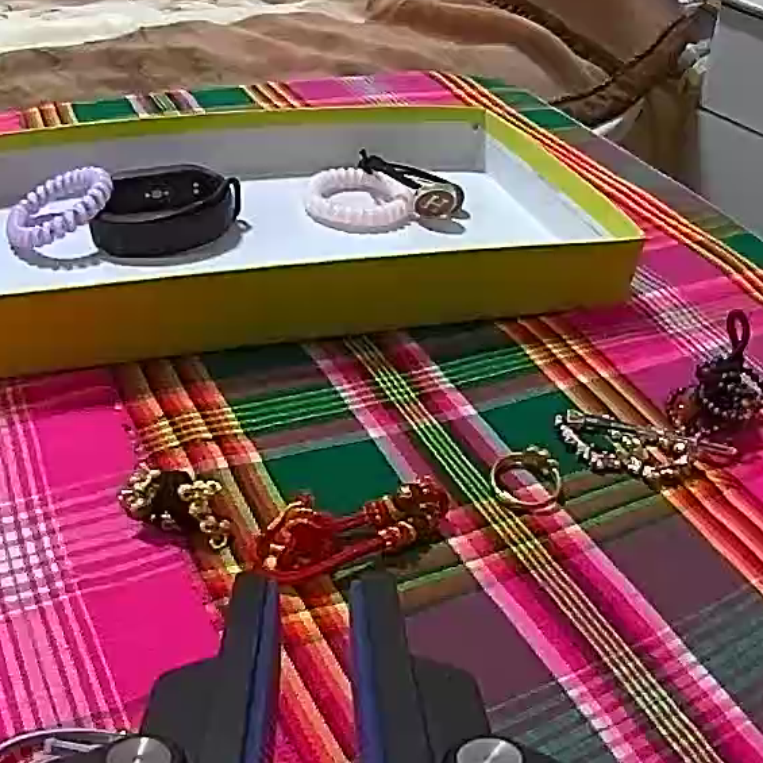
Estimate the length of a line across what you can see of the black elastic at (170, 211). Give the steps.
Actual size ≈ 6.3 cm
Edge pixels: (91, 224), (239, 200)
Size in pixels = √((239 - 91)² + (224 - 200)²) = 150 px
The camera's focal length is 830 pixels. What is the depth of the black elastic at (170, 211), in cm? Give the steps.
Distance = focal length · actual size / size in pixels = 830 · 6.3 / 150 = 34.9 cm
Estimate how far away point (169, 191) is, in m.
0.363
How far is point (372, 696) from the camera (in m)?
0.091
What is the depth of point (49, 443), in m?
0.245
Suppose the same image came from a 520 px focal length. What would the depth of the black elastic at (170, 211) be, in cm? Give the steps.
Distance = focal length · actual size / size in pixels = 520 · 6.3 / 150 = 21.8 cm
